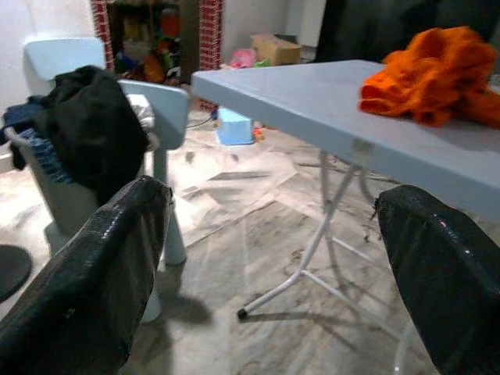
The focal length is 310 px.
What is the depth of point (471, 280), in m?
0.062
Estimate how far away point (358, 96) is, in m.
0.632
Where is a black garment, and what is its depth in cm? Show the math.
Location: (89, 121)
Edges: (58, 156), (128, 103)
Size in the image = √((128 − 58)² + (156 − 103)²) = 88 px
Physical size ≈ 18.2 cm
Depth = focal length × physical size ÷ size in the image = 310 × 18.2 ÷ 88 = 64.1 cm
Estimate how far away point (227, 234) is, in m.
1.370
